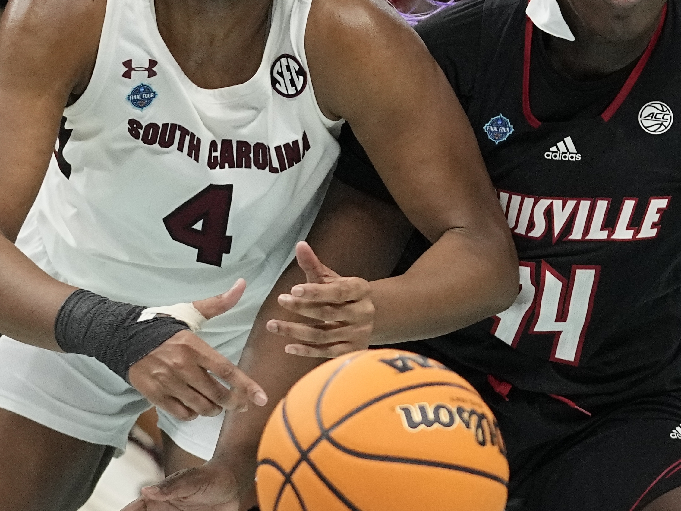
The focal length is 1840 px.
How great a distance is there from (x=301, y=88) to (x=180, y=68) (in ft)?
0.74

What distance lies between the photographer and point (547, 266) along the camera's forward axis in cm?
349

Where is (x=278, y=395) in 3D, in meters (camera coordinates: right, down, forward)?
(-0.11, 0.26, 3.39)

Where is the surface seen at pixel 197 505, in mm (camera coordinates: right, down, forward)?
(-245, 431, 3226)

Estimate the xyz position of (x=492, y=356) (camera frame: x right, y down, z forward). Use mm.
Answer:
(294, 195, 3558)

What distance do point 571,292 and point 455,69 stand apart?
0.50m

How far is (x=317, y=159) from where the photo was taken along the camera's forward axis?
3.53 meters

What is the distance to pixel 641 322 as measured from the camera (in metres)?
3.57

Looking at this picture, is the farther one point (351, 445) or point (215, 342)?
point (215, 342)

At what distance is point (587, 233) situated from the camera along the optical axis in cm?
346

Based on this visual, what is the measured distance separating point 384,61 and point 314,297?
22.1 inches

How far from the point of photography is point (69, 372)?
357 centimetres

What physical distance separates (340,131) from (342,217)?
0.17m

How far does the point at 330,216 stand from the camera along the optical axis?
3.58 m

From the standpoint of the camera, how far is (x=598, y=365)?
3.53 metres

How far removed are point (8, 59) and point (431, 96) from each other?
759 mm

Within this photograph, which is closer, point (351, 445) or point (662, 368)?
point (351, 445)

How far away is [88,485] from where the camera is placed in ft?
12.3

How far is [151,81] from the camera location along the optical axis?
343cm

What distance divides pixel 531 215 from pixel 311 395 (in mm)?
645
